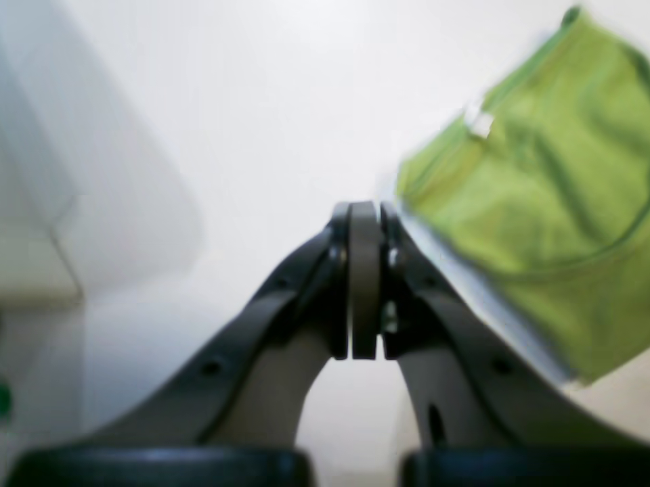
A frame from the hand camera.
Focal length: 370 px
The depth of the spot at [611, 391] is 8.8 in.
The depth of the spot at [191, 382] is 2.5 in.
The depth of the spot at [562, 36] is 9.3 in.
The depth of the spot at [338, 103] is 12.4 in.
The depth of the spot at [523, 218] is 9.9 in.
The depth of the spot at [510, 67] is 10.0 in.
